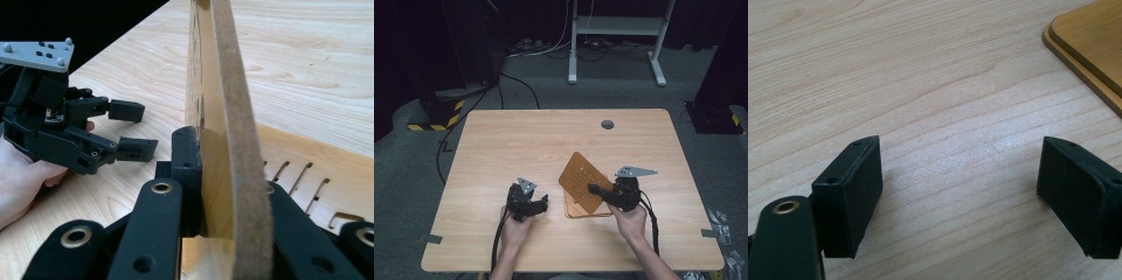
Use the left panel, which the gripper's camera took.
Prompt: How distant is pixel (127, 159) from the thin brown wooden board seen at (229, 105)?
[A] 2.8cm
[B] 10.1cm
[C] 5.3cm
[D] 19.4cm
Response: D

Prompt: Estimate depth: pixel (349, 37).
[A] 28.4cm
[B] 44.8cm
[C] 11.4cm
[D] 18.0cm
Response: A

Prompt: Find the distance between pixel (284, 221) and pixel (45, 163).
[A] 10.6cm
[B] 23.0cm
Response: B

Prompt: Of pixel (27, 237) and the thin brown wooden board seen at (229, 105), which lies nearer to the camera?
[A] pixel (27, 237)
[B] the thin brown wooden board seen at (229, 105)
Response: B

